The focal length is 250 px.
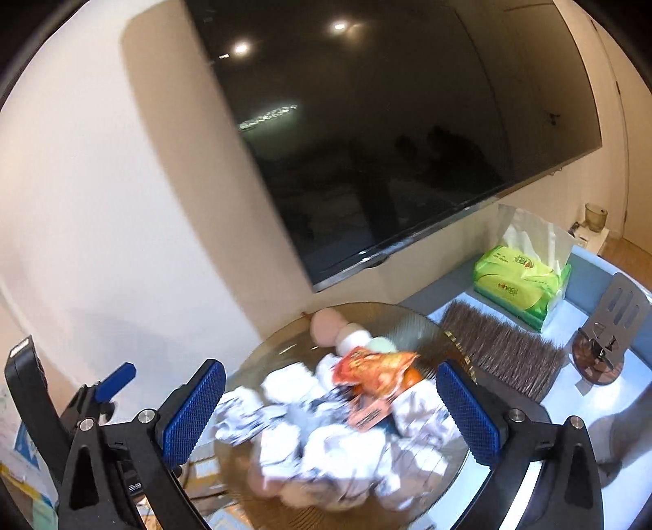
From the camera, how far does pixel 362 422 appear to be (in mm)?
196

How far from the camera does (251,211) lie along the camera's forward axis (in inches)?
10.69

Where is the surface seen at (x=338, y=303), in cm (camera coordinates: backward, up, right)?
(-36.8, -3.6, 1.6)

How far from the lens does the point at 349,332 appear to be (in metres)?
0.286

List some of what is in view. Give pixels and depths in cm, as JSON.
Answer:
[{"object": "wrapper", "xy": [375, 373], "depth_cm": 23.2}]

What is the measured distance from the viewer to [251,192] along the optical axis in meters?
0.261

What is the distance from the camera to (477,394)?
71mm

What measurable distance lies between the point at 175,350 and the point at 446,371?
14.63 inches

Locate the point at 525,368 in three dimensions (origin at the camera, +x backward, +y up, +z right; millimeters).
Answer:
(-206, -104, 229)

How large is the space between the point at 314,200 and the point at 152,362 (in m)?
0.361

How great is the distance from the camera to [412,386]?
0.694 ft

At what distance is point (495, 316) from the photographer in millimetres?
283

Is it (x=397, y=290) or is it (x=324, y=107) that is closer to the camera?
(x=324, y=107)

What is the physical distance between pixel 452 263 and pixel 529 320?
0.185m

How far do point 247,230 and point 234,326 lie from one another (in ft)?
0.471

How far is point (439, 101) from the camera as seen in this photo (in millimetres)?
182

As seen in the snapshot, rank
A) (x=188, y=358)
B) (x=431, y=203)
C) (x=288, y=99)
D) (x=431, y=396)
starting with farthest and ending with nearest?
(x=188, y=358), (x=431, y=203), (x=431, y=396), (x=288, y=99)

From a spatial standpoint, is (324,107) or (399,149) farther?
(399,149)
